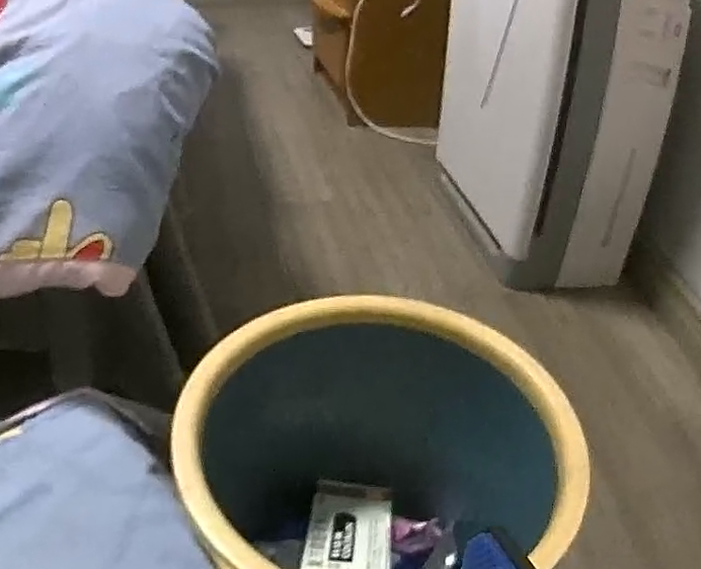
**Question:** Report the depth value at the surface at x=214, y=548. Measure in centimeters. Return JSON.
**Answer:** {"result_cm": 29.5}

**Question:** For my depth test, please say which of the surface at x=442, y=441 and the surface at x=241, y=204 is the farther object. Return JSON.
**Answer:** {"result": "surface at x=241, y=204"}

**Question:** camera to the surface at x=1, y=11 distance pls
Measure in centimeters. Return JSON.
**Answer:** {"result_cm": 41.9}

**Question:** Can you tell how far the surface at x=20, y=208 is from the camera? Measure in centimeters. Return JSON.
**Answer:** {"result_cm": 36.1}

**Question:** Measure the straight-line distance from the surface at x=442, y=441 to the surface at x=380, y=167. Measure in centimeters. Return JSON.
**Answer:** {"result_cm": 88.2}

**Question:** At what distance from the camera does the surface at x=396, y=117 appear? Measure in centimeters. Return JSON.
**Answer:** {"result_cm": 148.4}

